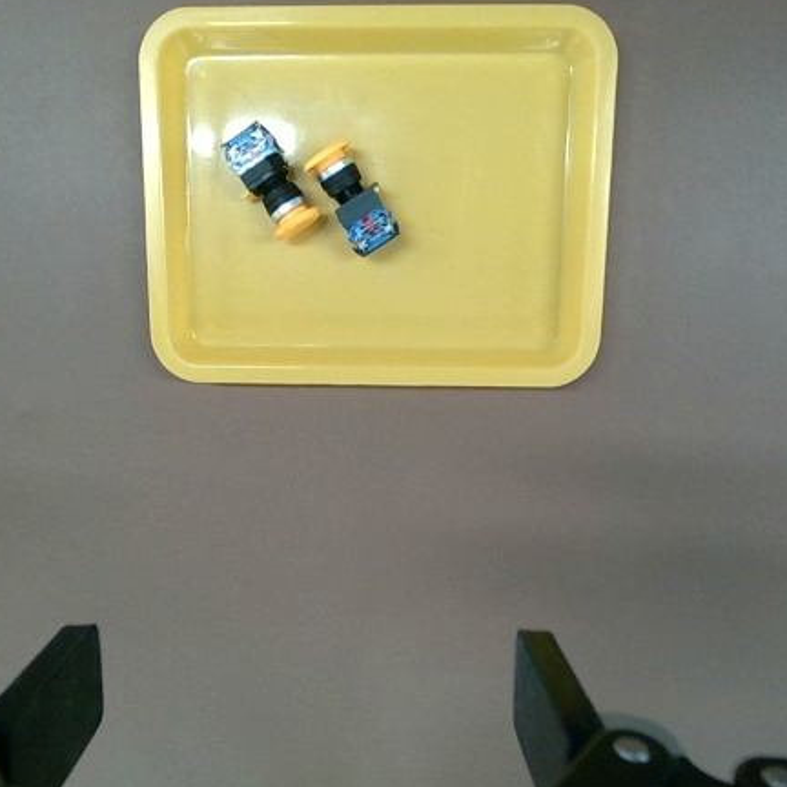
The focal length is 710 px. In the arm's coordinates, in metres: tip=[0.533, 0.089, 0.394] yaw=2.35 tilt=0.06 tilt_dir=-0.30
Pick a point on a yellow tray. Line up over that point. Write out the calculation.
Yellow tray: at (472, 112)
Going straight down, the gripper lands at: (371, 392)
Gap right in the image ≈ 0.076 m
Gap up in the image ≈ 0.208 m
Image right, in the arm's axes = (cos(yaw), sin(yaw)) = (cos(2.35), sin(2.35)) = (-0.703, 0.711)
Image up, in the arm's axes = (-sin(yaw), cos(yaw)) = (-0.711, -0.703)
Move = gap right × image right + gap up × image up = 0.076 × (-0.703, 0.711) + 0.208 × (-0.711, -0.703) = (-0.201, -0.092) m
Target = tip + move = (0.533, 0.089) + (-0.201, -0.092) = (0.332, -0.003) m
Distance to move = √((-0.201)² + (-0.092)²) = 0.221 m
Already lined up (within 0.02 m)? 0.221 ≥ 0.02, so no
